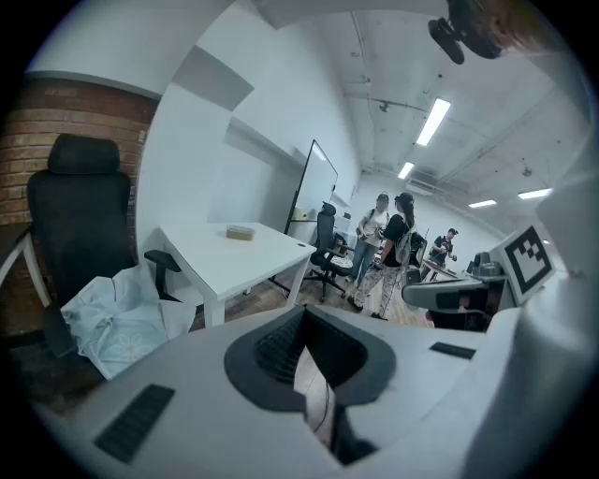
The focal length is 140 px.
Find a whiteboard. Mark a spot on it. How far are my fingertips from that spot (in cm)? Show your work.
Where the fingertips would meet: pixel (310, 301), depth: about 11.0 cm
Whiteboard: pixel (319, 179), depth: about 171.4 cm
Ahead = object depth - fingertip depth = 171.4 - 11.0 = 160.4 cm
Right of the fingertips: about 22.7 cm
Down from the fingertips: about -78.3 cm
Total distance = sqrt(ahead^2 + right^2 + down^2) = sqrt(160.4^2 + 22.7^2 + (-78.3)^2) = 179.9 cm
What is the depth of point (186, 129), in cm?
49.0
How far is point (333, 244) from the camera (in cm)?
223.4
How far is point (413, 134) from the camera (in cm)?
214.4
